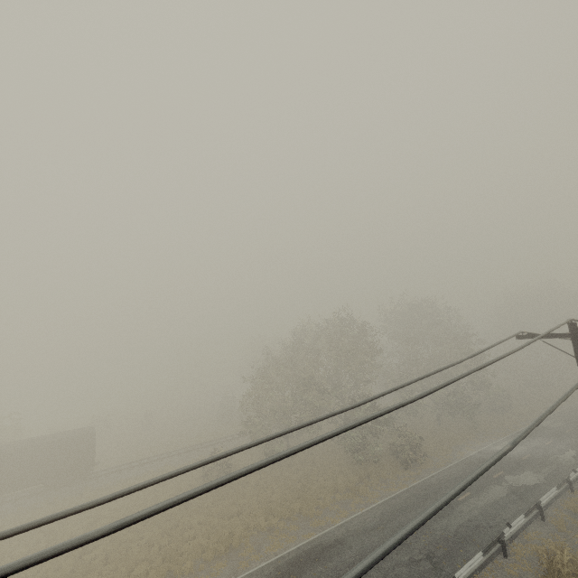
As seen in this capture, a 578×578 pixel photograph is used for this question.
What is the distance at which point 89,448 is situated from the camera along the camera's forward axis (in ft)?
96.9

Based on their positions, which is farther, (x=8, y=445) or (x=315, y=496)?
(x=8, y=445)

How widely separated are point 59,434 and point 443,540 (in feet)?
113

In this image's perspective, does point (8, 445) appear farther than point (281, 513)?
Yes

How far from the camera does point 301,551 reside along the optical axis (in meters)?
17.2

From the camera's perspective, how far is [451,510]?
19578mm

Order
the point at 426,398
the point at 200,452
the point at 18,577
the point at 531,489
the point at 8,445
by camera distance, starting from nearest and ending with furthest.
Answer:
1. the point at 18,577
2. the point at 531,489
3. the point at 8,445
4. the point at 200,452
5. the point at 426,398

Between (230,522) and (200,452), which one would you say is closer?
(230,522)

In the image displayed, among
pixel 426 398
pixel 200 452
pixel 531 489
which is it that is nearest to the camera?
pixel 531 489

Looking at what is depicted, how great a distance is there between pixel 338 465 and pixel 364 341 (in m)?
12.4

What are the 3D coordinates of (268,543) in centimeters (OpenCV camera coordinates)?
(-130, 1629, 1852)

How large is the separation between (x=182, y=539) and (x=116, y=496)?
22.0 metres

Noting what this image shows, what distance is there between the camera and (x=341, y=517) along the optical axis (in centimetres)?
2039

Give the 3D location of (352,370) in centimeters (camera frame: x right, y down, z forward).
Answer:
(689, 885, 3128)

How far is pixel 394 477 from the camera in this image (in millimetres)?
25297

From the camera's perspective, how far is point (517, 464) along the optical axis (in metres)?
25.0

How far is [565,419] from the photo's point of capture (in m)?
34.9

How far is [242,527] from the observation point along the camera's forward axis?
1978cm

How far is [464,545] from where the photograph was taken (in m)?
16.5

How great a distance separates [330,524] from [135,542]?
13400 millimetres
